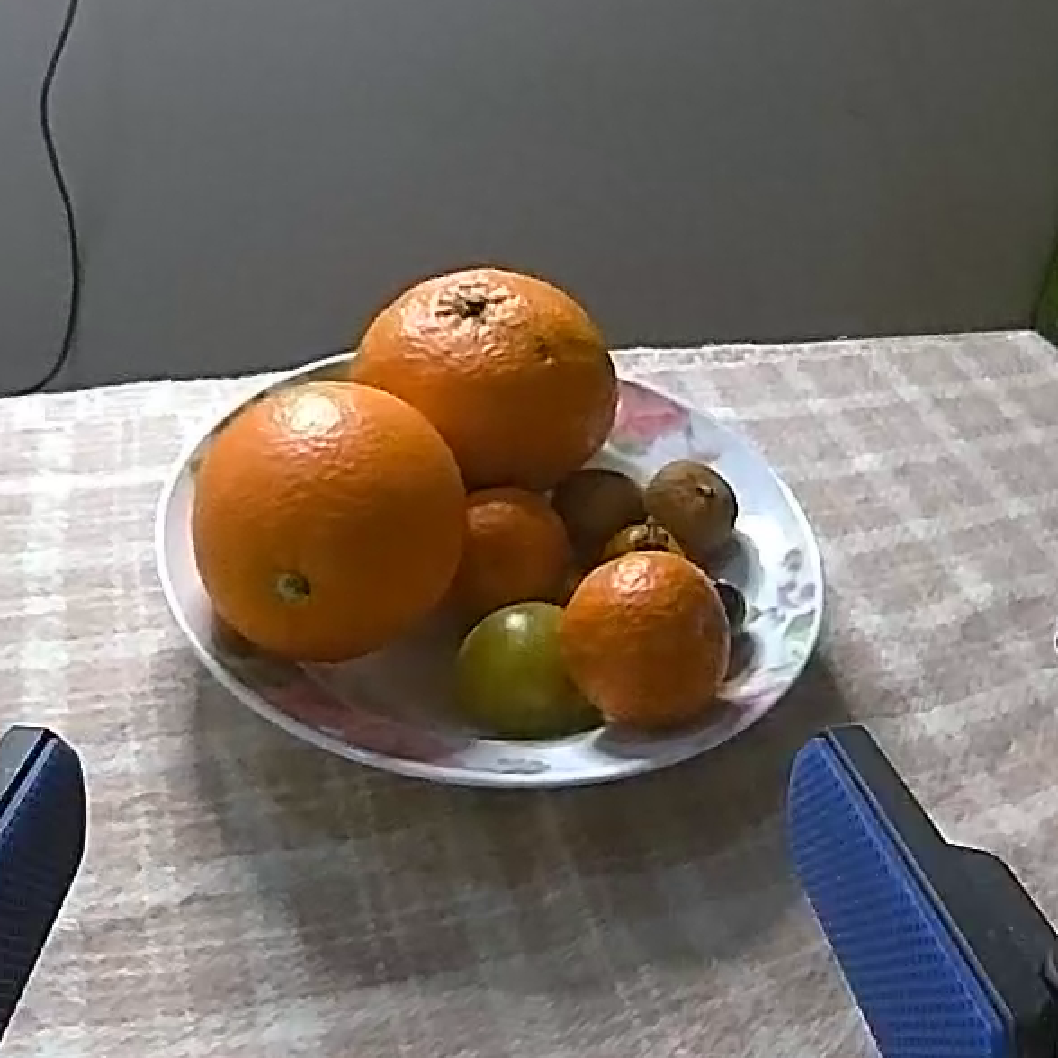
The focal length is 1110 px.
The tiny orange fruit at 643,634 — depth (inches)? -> 9.0 in
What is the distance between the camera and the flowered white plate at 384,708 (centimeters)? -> 24.9 cm
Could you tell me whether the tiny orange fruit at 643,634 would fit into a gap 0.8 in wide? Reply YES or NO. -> NO
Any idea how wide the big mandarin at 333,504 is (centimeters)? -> 6.1 cm
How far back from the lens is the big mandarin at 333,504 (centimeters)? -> 22.9 cm
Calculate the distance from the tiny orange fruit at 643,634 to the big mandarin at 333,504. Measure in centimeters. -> 7.1 cm
